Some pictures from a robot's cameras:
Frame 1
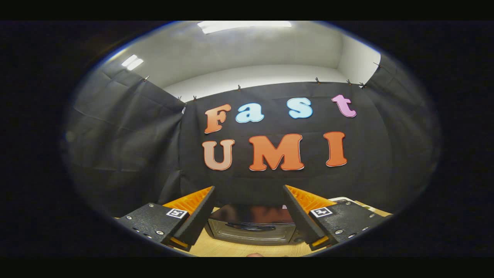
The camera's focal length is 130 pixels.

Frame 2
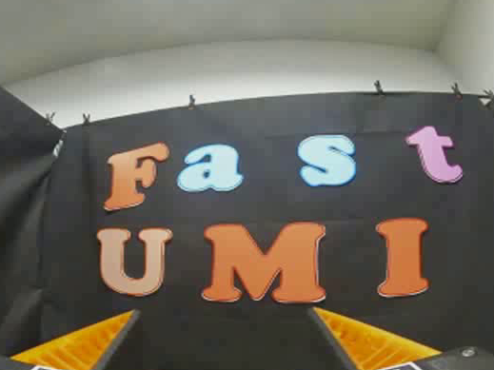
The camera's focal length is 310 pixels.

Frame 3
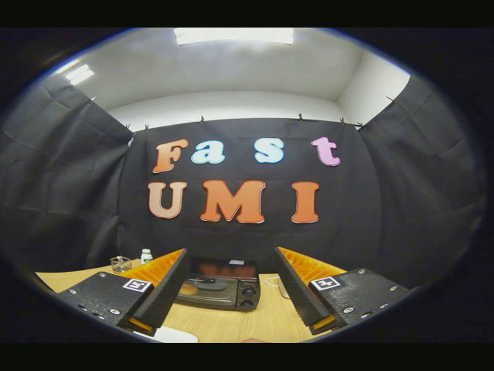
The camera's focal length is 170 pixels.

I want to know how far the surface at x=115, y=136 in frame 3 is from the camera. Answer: 1.02 m.
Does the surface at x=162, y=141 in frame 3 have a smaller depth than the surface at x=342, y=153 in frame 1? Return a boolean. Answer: False
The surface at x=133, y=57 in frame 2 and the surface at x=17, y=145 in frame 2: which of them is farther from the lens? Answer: The surface at x=133, y=57 in frame 2.
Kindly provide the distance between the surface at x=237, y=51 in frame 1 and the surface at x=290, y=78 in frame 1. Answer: 0.96 m.
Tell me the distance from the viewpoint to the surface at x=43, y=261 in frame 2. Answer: 1.10 m.
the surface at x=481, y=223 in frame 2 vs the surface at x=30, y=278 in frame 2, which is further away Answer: The surface at x=30, y=278 in frame 2.
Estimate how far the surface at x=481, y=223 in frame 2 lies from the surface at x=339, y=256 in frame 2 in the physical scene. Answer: 0.53 m.
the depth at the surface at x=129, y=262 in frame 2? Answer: 1.03 m.
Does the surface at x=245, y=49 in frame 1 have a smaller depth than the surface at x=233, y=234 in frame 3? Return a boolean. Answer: False
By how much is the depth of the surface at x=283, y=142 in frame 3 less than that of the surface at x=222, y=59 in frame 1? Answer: 0.52 m.
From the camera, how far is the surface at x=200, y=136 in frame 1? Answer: 1.12 m.
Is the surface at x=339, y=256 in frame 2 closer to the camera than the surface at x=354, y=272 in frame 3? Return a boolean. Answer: False
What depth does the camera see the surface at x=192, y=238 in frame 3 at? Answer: 0.97 m.
